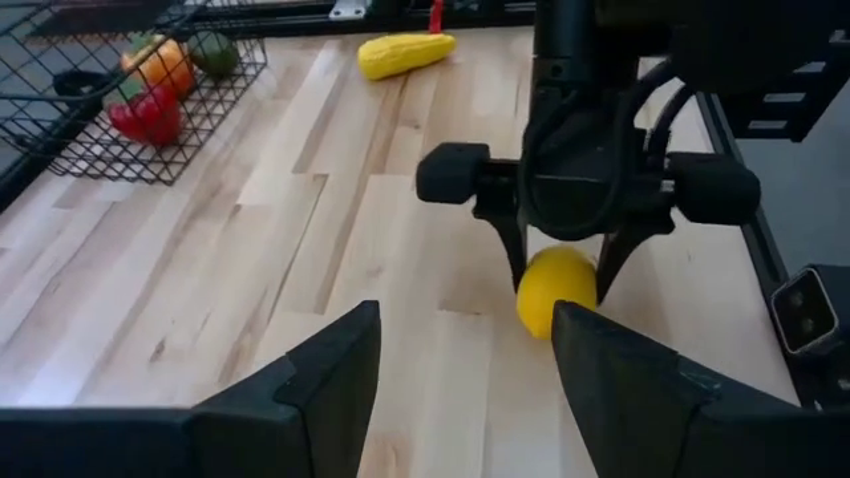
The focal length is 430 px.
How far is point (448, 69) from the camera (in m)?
0.52
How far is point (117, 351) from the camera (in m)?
0.34
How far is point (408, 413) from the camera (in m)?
0.28
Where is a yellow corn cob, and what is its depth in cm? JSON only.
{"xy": [393, 53], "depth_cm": 50.6}
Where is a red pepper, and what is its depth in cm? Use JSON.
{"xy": [142, 108], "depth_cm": 46.0}
